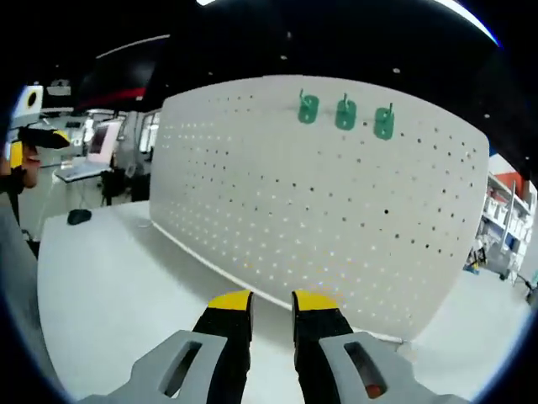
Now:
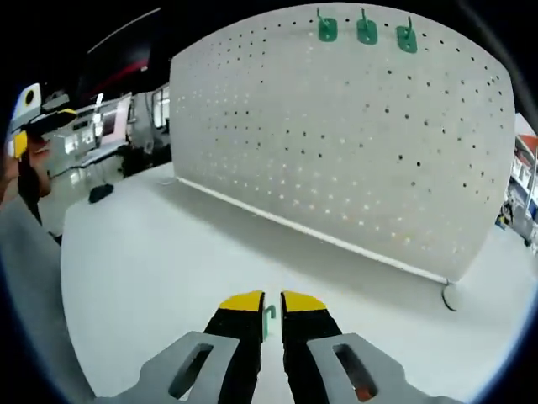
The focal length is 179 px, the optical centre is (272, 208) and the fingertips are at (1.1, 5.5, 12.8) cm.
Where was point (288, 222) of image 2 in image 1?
[254, 289]
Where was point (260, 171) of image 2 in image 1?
[233, 228]
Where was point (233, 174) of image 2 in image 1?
[206, 228]
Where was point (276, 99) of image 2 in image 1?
[256, 160]
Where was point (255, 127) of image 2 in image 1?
[233, 187]
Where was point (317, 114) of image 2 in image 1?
[291, 179]
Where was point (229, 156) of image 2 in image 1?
[204, 209]
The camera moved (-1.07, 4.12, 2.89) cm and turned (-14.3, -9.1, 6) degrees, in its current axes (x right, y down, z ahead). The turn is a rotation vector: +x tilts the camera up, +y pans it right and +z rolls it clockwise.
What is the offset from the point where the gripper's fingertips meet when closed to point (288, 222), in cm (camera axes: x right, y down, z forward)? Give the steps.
Match in image 1: (254, 289)
Lens distortion: too large to triangulate
Depth by eye ≈ 29.8 cm
Right of the camera ≈ 2.8 cm
Down from the camera ≈ 2.4 cm
From the fingertips = (right, down, depth) − fingertips = (2.8, 2.4, 29.8) − (1.1, 5.5, 12.8) = (1.7, -3.1, 17.0) cm
Between the fingers? no
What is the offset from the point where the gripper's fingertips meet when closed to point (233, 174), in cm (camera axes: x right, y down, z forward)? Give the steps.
Match in image 1: (206, 228)
Lens distortion: too large to triangulate
Depth by eye ≈ 32.7 cm
Right of the camera ≈ -7.3 cm
Down from the camera ≈ -6.3 cm
From the fingertips = (right, down, depth) − fingertips = (-7.3, -6.3, 32.7) − (1.1, 5.5, 12.8) = (-8.4, -11.8, 19.9) cm
Between the fingers? no
